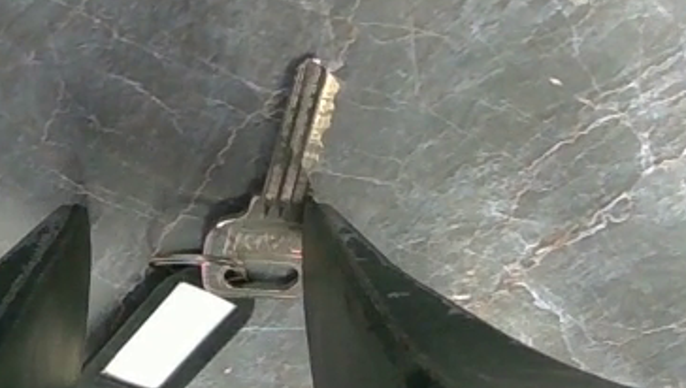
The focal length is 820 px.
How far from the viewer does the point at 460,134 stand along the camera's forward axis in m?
0.148

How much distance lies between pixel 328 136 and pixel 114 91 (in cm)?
3.8

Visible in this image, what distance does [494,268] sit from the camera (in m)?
0.169

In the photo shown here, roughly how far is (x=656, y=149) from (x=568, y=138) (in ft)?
0.054

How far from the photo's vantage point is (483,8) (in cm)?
13.3

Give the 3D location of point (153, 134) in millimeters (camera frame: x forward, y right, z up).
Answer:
(139, -33, 10)

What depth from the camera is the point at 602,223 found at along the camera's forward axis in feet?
0.542

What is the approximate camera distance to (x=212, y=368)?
0.179 meters

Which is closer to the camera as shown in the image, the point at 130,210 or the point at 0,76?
the point at 0,76

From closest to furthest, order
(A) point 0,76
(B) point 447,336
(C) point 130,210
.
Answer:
(B) point 447,336
(A) point 0,76
(C) point 130,210

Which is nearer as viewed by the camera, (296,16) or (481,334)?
(481,334)

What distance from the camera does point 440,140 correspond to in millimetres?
148

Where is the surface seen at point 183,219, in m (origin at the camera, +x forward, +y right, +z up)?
(0.152, -0.030, -0.005)

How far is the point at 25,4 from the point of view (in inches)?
4.75

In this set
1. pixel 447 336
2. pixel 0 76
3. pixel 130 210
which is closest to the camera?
pixel 447 336

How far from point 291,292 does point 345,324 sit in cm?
6.4

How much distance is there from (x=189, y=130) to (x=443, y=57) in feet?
0.146

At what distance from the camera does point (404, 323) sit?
93 millimetres

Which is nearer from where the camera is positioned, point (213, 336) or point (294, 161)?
point (294, 161)

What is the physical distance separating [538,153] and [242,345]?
0.072 m

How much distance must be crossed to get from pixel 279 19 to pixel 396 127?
3.0cm

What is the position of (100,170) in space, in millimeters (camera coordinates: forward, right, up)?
(143, -44, 4)

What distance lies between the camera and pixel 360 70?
0.137 m
